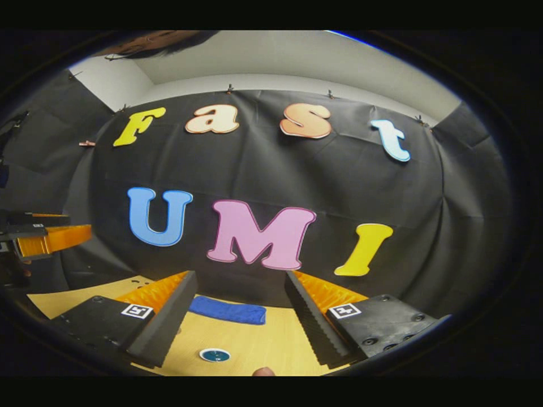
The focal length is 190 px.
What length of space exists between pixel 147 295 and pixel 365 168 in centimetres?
89.0

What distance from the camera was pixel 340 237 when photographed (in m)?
0.71

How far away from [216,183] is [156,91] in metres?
2.48

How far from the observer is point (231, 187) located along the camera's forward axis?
2.462 ft

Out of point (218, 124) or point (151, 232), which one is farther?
point (218, 124)

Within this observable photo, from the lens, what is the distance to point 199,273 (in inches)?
27.97

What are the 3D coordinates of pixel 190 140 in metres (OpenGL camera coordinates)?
(-0.394, 0.366, -0.786)

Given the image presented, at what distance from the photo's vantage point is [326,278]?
27.52 inches

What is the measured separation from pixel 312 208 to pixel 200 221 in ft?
1.57

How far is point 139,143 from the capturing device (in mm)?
789

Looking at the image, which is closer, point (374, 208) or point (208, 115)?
point (374, 208)

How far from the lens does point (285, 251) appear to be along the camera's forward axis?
70.7 cm

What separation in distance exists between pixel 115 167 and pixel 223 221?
79.6cm

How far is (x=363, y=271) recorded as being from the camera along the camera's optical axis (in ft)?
2.25

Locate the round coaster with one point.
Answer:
[215,355]

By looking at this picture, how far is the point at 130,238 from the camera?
68.8 centimetres

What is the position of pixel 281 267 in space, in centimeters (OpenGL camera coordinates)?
(5.1, -29.9, -70.3)

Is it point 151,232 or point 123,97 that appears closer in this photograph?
point 151,232
